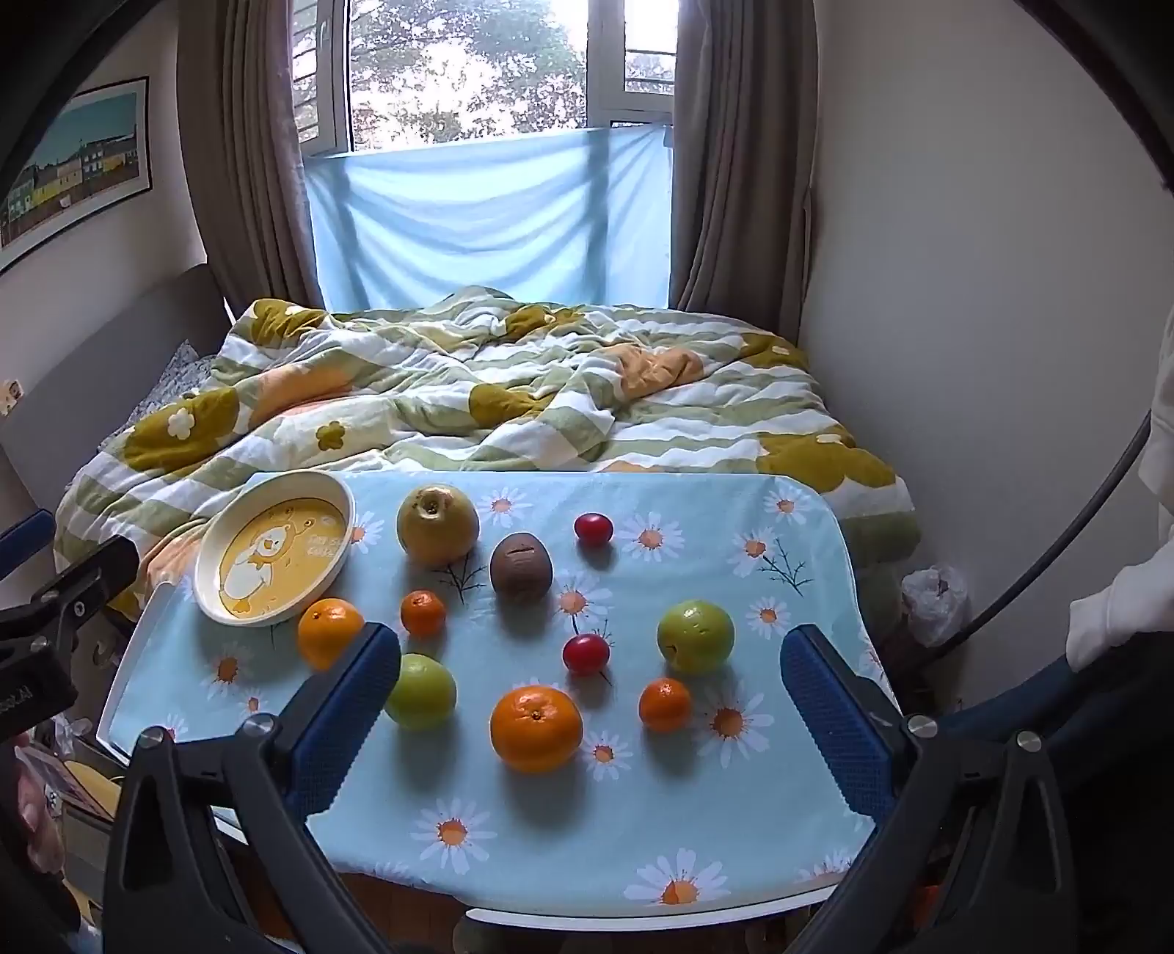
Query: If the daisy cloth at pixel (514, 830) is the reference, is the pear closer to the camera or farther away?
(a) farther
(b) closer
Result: (a) farther
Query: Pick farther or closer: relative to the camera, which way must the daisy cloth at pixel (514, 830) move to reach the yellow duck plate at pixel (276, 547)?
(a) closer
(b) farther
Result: (b) farther
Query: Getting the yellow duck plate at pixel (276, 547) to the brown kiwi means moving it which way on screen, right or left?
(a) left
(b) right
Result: (b) right
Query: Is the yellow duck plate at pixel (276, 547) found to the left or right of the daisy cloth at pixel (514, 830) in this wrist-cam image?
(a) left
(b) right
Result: (a) left
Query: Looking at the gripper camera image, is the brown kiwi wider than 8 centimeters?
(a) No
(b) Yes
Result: (a) No
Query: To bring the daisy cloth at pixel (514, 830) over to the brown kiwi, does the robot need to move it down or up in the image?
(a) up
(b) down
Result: (a) up
